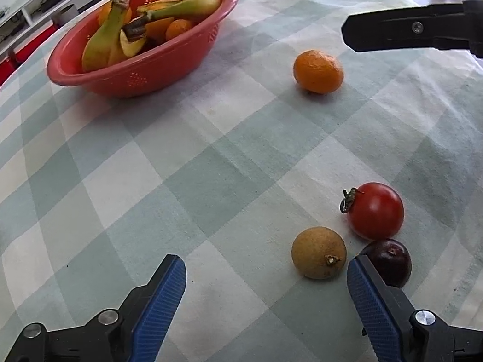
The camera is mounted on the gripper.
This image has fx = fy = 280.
Prompt: How wide does the small brown-yellow round fruit at (319, 249) measure? Report lengths in cm. Leave out the unit.
Response: 2.7

Prompt: which is deeper the red bowl or the red tomato
Response: red bowl

Prompt: Between the red bowl at (155, 69) and the small brown-yellow round fruit at (319, 249), how far is it? Report lengths in cm. Leave out the unit.
Response: 16.9

